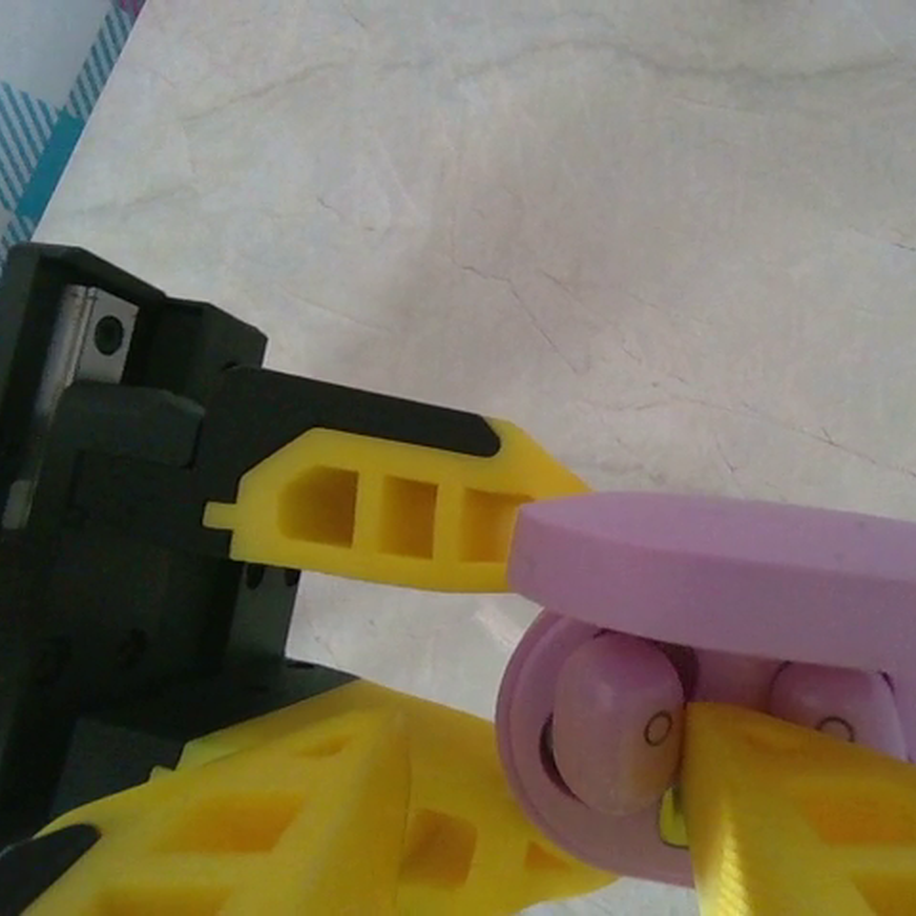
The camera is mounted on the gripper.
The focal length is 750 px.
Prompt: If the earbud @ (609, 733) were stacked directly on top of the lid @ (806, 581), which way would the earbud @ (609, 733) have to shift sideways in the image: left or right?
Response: Right.

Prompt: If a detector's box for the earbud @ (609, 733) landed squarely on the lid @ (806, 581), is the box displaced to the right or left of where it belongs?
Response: Right.

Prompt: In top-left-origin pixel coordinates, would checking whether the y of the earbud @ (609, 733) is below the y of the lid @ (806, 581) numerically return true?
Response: No.

